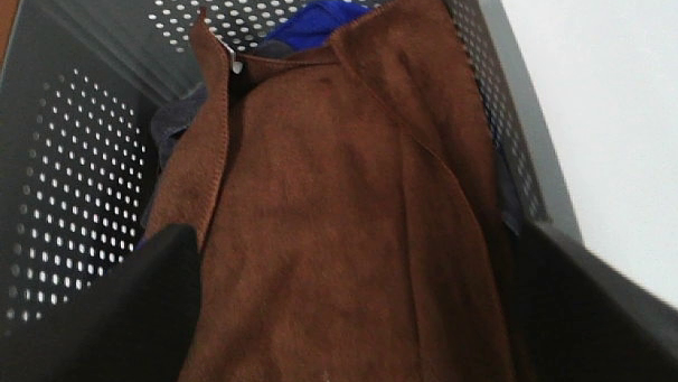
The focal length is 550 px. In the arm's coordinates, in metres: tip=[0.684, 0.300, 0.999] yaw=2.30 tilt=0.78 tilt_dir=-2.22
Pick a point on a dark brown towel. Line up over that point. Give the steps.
Dark brown towel: pixel (336, 244)
Where the gripper would land: (407, 312)
Error right in the picture ≈ -0.034 m
Error up in the picture ≈ 0.032 m
Picture right, in the arm's axes = (cos(yaw), sin(yaw)) = (cos(2.30), sin(2.30)) = (-0.666, 0.746)
Picture up, in the arm's axes = (-sin(yaw), cos(yaw)) = (-0.746, -0.666)
Move = error right * picture right + error up * picture up = -0.034 * (-0.666, 0.746) + 0.032 * (-0.746, -0.666) = (-0.001, -0.047) m
Target = tip + move = (0.684, 0.300) + (-0.001, -0.047) = (0.683, 0.253) m
Distance to move = sqrt((-0.001)^2 + (-0.047)^2) = 0.047 m
Lined up before moving (within 0.02 m)? 0.047 >= 0.02, so no
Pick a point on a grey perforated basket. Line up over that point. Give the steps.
Grey perforated basket: pixel (90, 165)
Where the gripper would land: (407, 312)
Error right in the picture ≈ -0.200 m
Error up in the picture ≈ 0.091 m
Picture right, in the arm's axes = (cos(yaw), sin(yaw)) = (cos(2.30), sin(2.30)) = (-0.666, 0.746)
Picture up, in the arm's axes = (-sin(yaw), cos(yaw)) = (-0.746, -0.666)
Move = error right * picture right + error up * picture up = -0.200 * (-0.666, 0.746) + 0.091 * (-0.746, -0.666) = (0.065, -0.210) m
Target = tip + move = (0.684, 0.300) + (0.065, -0.210) = (0.749, 0.090) m
Distance to move = sqrt(0.065^2 + (-0.210)^2) = 0.220 m
Lined up before moving (within 0.02 m)? 0.220 >= 0.02, so no
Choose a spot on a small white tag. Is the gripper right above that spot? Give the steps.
Small white tag: pixel (237, 64)
Where the gripper would land: (407, 312)
Error right in the picture ≈ -0.109 m
Error up in the picture ≈ 0.157 m
Picture right, in the arm's axes = (cos(yaw), sin(yaw)) = (cos(2.30), sin(2.30)) = (-0.666, 0.746)
Picture up, in the arm's axes = (-sin(yaw), cos(yaw)) = (-0.746, -0.666)
Move = error right * picture right + error up * picture up = -0.109 * (-0.666, 0.746) + 0.157 * (-0.746, -0.666) = (-0.045, -0.186) m
Target = tip + move = (0.684, 0.300) + (-0.045, -0.186) = (0.639, 0.114) m
Distance to move = sqrt((-0.045)^2 + (-0.186)^2) = 0.191 m
Lined up (within 0.02 m)? 0.191 >= 0.02, so no
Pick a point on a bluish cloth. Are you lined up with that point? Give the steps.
Bluish cloth: pixel (313, 25)
Where the gripper would land: (407, 312)
Error right in the picture ≈ -0.068 m
Error up in the picture ≈ 0.206 m
Picture right, in the arm's axes = (cos(yaw), sin(yaw)) = (cos(2.30), sin(2.30)) = (-0.666, 0.746)
Picture up, in the arm's axes = (-sin(yaw), cos(yaw)) = (-0.746, -0.666)
Move = error right * picture right + error up * picture up = -0.068 * (-0.666, 0.746) + 0.206 * (-0.746, -0.666) = (-0.108, -0.188) m
Target = tip + move = (0.684, 0.300) + (-0.108, -0.188) = (0.576, 0.112) m
Distance to move = sqrt((-0.108)^2 + (-0.188)^2) = 0.217 m
Lined up (within 0.02 m)? 0.217 >= 0.02, so no
